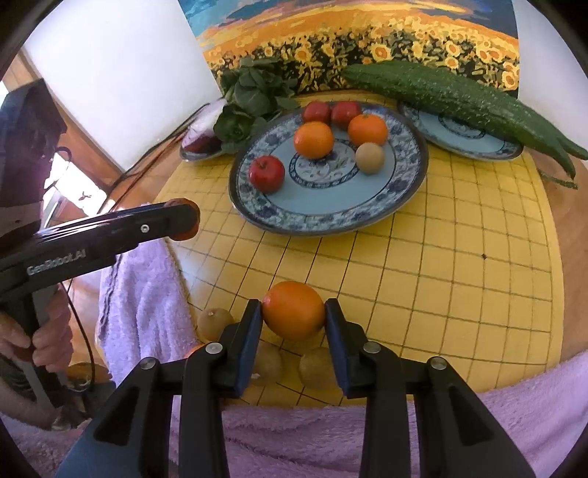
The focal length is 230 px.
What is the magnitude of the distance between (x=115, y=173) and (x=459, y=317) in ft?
2.147

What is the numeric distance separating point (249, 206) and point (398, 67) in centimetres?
21.4

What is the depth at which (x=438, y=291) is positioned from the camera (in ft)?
0.380

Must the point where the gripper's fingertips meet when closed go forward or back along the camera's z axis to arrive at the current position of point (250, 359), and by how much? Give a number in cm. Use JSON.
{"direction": "back", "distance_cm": 4.7}

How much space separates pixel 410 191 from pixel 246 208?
12.3cm

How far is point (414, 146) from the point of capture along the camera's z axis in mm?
155

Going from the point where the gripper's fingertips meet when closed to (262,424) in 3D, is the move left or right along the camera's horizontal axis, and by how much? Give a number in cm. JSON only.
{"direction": "left", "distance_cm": 1.9}

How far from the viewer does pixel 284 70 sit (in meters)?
0.266

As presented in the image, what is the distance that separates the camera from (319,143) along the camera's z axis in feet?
0.573

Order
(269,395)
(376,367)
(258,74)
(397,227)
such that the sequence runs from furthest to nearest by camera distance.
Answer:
(258,74), (397,227), (269,395), (376,367)

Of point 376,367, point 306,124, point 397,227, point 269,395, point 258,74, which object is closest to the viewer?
point 376,367

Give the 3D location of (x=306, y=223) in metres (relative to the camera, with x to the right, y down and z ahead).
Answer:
(0.008, -0.016, 0.157)

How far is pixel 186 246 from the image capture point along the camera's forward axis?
20.4cm

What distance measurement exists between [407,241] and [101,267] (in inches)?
6.81

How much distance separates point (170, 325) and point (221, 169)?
0.592 ft

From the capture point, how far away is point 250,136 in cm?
22.4

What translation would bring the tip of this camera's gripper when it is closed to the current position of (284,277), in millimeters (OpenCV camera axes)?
(-8, -15, 26)

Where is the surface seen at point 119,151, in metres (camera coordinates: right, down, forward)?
(-0.418, -0.228, 0.386)

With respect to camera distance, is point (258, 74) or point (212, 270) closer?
point (212, 270)

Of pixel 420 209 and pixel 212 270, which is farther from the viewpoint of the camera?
pixel 212 270

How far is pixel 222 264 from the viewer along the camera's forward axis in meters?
0.178

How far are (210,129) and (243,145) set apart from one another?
49 mm

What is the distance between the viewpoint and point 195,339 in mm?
147

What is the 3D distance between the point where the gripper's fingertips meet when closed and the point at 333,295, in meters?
0.026

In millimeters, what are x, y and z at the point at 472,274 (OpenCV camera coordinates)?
(113, 18, 111)

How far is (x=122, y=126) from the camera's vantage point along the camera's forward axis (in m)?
0.346

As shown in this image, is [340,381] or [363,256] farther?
[363,256]
